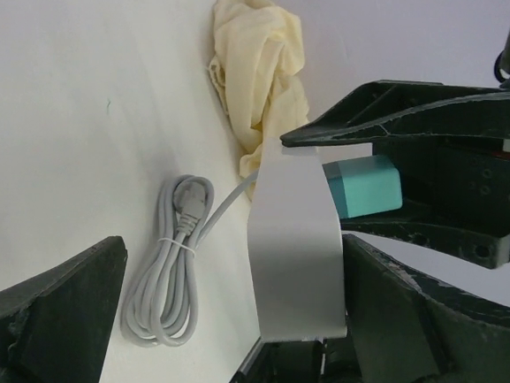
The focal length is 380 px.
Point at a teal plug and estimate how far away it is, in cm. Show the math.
Pixel: (363, 177)
Endpoints: (358, 157), (369, 214)
Apparent size = √((369 − 358)² + (214 − 157)²) = 58 px
Real size ≈ 3.6 cm
Depth = focal length × real size / apparent size = 380 × 3.6 / 58 = 23.6 cm
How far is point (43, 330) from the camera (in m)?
0.084
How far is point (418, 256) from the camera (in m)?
0.704
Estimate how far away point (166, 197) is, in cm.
37.9
